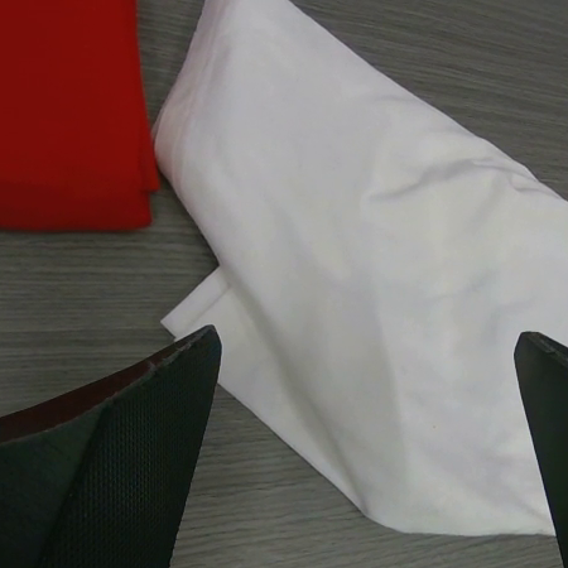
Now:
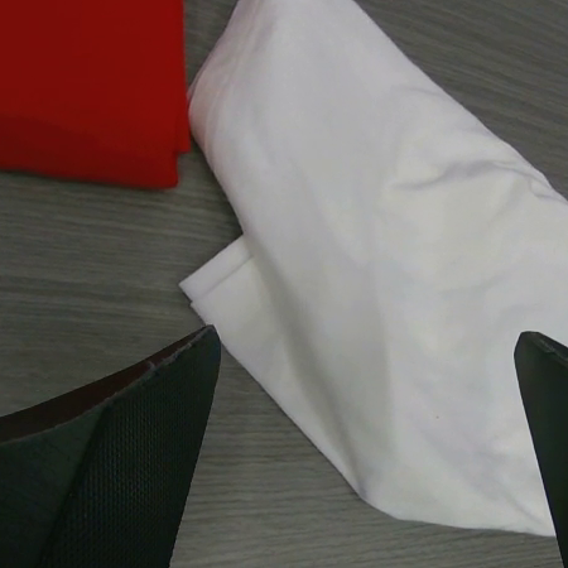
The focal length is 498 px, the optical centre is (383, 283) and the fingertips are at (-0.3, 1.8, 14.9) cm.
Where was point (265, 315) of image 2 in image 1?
[250, 343]
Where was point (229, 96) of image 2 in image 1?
[191, 129]
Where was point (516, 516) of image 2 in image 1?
[527, 519]
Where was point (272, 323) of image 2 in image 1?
[257, 350]
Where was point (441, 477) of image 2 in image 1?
[443, 487]
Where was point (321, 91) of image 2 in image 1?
[285, 112]
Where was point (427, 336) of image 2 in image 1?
[418, 345]
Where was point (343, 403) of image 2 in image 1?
[336, 422]
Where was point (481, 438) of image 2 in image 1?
[483, 443]
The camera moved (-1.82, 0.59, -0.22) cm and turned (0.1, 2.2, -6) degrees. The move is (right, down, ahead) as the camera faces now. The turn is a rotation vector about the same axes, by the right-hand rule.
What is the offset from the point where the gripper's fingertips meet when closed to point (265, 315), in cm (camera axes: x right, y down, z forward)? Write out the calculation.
Same point in image 1: (250, 343)
Lens distortion: small
With the camera's turn undone = (250, 343) rotated by (-0.1, -2.2, 6) degrees = (224, 329)
Shift in x = 224 - 265 = -41 px
Pixels from centre = 224 - 383 = -159 px
Depth = (focal length · move right - pixels from centre · move ahead) / shift = (498 · (-1.82) - (-159) · (-0.22)) / (-41) = (-906.36 - 34.98) / (-41) = -941.34 / (-41) = 23.0 cm
Right of the camera = (x - centre x) · depth / focal length = (265 - 383) · 23.0 / 498 = -5.4 cm
Down from the camera = (y - centre y) · depth / focal length = (315 - 283) · 23.0 / 498 = 1.5 cm
From the fingertips = (right, down, depth) - fingertips = (-5.4, 1.5, 23.0) - (-0.3, 1.8, 14.9) = (-5.1, -0.3, 8.1) cm
If I closed now, would that point be between the fingertips? no
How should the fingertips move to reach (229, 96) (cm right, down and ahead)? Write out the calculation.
Same point in image 1: (191, 129)
Lens distortion: small
With the camera's turn undone = (191, 129) rotated by (-0.1, -2.2, 6) degrees = (186, 107)
Shift in x = 186 - 229 = -43 px
Pixels from centre = 186 - 383 = -197 px
Depth = (focal length · move right - pixels from centre · move ahead) / shift = (498 · (-1.82) - (-197) · (-0.22)) / (-43) = (-906.36 - 43.34) / (-43) = -949.7 / (-43) = 22.1 cm
Right of the camera = (x - centre x) · depth / focal length = (229 - 383) · 22.1 / 498 = -6.8 cm
Down from the camera = (y - centre y) · depth / focal length = (96 - 283) · 22.1 / 498 = -8.3 cm
From the fingertips = (right, down, depth) - fingertips = (-6.8, -8.3, 22.1) - (-0.3, 1.8, 14.9) = (-6.5, -10.1, 7.2) cm
If I closed now, would that point be between the fingertips? no
